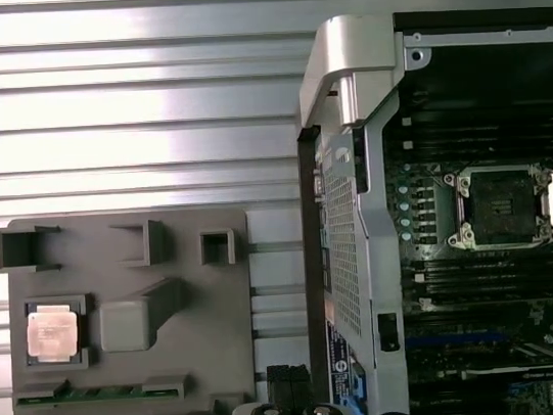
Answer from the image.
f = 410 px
**Question:** Estimate the camera's range to the point at (206,50). (Unit: centimeters)
**Answer:** 38.8 centimeters

**Question:** Less than 9.6 centimeters between the lens and the point at (452,32)?
**Answer:** no

**Question:** Straight-line distance, the point at (452,32) to the point at (206,50)? (Unit: centimeters)
**Answer:** 23.8 centimeters

**Question:** Estimate the true distance between the point at (362,138) and the point at (514,160). (Unit: centimeters)
**Answer:** 21.7 centimeters

**Question:** What's the length of the vector from the point at (322,344) to the point at (292,215)? (Unit: centimeters)
**Answer:** 12.0 centimeters

**Question:** What's the distance from my viewpoint to the point at (362,138)? (Unit: centimeters)
**Answer:** 23.1 centimeters

